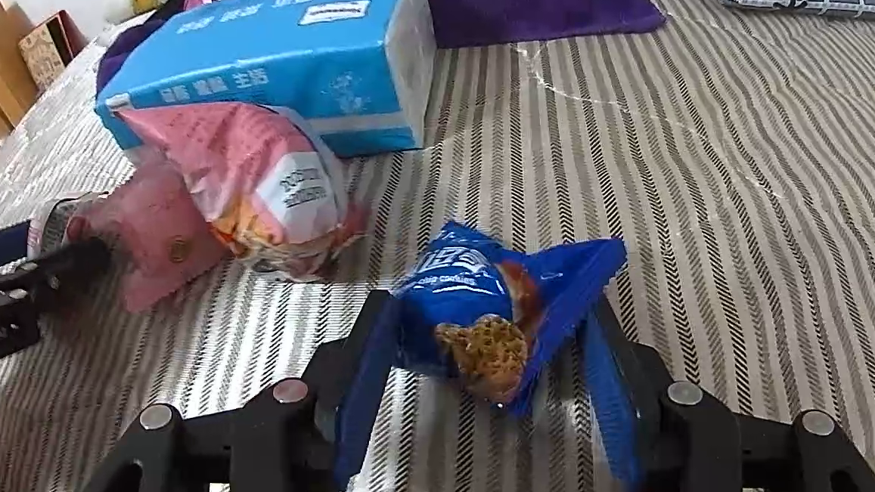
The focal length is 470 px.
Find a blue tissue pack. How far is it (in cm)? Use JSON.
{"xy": [341, 44], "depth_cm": 15.0}
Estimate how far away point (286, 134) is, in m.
0.13
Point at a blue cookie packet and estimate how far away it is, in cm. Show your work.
Location: (467, 276)
Opposite edges: (427, 248), (564, 340)
Size in the image = √((564 − 427)² + (340 − 248)²) = 165 px
Actual size ≈ 4.0 cm
Distance = focal length × actual size / size in the image = 470 × 4.0 / 165 = 11.4 cm
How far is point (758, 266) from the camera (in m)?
0.14
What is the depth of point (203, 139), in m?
0.12
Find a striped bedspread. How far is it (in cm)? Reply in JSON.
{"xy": [845, 239], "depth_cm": 13.5}
